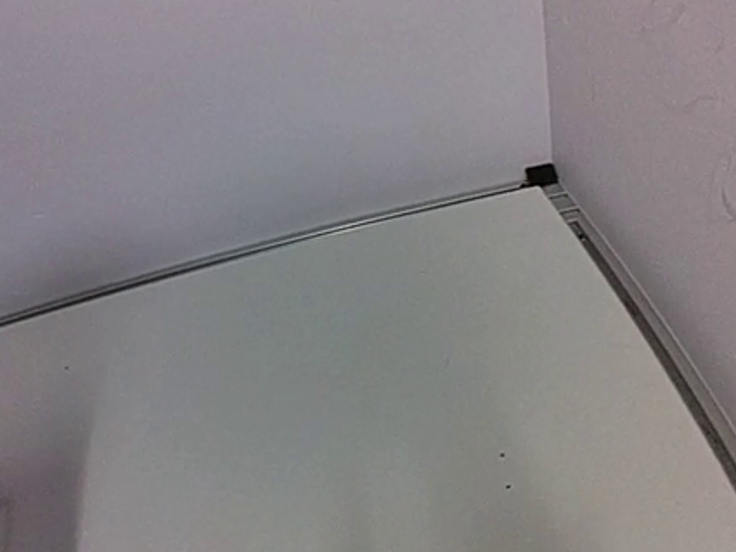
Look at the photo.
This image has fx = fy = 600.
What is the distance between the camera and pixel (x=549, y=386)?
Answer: I'd estimate 37.0 centimeters.
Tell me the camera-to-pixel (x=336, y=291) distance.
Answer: Estimated at 49.1 centimeters.
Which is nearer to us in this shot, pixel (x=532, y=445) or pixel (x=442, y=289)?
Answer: The closer one is pixel (x=532, y=445).
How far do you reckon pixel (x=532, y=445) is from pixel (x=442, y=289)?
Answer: That's roughly 16.7 centimeters.
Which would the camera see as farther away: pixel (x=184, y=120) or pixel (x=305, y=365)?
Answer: The farther one is pixel (x=184, y=120).
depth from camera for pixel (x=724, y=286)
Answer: Depth: 33.5 centimeters.
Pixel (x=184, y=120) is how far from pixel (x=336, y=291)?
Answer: Estimated: 22.9 centimeters.
